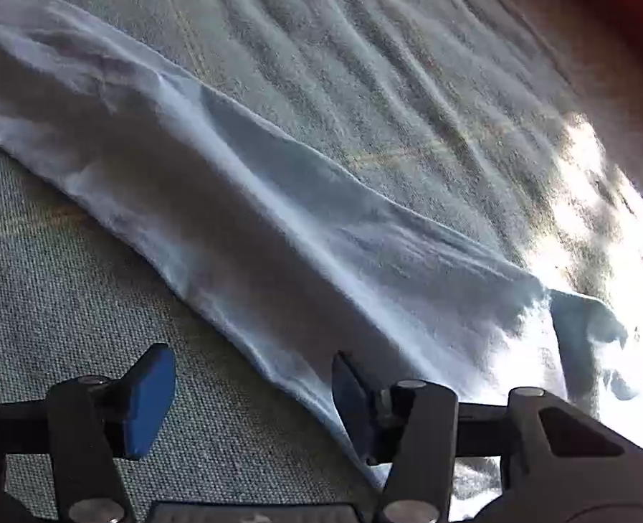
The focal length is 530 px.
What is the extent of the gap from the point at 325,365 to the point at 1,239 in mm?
133

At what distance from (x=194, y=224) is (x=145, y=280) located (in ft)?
0.103

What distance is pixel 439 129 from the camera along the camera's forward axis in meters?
0.285

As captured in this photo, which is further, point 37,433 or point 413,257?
point 413,257

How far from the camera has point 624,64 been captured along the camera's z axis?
421 millimetres

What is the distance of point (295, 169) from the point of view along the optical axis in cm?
23.7

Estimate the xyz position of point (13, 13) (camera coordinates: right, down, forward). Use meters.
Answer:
(-0.163, -0.134, 0.230)

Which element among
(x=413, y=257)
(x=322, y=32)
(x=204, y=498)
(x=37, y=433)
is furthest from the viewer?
(x=322, y=32)

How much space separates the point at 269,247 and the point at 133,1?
17.1 cm

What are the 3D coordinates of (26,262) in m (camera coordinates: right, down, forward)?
(-0.109, 0.002, 0.178)

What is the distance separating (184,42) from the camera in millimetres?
255

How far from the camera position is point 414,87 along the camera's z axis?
29.7 cm

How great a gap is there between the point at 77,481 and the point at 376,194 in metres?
0.200

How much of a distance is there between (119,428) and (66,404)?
0.036 feet

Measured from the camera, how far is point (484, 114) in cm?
30.7

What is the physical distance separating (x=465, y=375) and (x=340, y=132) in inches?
5.09

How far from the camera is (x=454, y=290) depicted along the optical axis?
23.3 cm

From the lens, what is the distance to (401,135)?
27.3cm

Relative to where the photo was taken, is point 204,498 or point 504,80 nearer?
point 204,498

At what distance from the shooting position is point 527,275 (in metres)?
0.252

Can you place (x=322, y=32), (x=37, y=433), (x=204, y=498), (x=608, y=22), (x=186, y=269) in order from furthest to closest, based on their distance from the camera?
(x=608, y=22), (x=322, y=32), (x=186, y=269), (x=204, y=498), (x=37, y=433)

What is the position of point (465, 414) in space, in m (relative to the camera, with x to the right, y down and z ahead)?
(0.029, 0.030, 0.100)

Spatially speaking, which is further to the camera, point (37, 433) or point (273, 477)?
point (273, 477)
